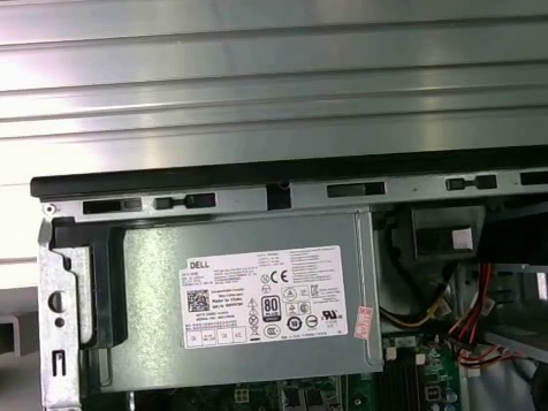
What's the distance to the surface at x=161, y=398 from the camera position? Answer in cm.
~34.0 centimeters
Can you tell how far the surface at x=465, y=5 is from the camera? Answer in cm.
~40.3 centimeters
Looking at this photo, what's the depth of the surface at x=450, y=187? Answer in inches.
~8.4 inches
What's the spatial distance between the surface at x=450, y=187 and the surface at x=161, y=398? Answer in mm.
~264 millimeters
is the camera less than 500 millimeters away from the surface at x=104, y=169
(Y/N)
Y
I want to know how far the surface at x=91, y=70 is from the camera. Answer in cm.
~39.0 centimeters
